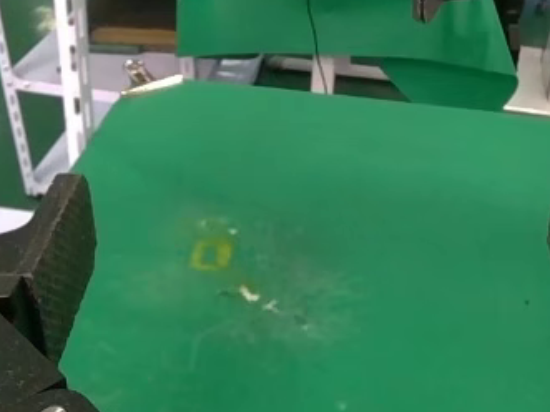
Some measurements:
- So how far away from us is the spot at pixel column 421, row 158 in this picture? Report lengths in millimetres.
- 712 millimetres.
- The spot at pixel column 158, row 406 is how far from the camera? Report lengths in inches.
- 18.7 inches.
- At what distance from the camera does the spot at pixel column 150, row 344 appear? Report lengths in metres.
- 0.514 metres.
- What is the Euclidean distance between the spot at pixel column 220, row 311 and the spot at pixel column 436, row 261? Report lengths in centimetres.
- 18.3 centimetres.
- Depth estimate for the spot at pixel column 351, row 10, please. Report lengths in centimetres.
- 134.1 centimetres.
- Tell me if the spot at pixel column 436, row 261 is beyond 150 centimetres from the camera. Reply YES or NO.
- NO.
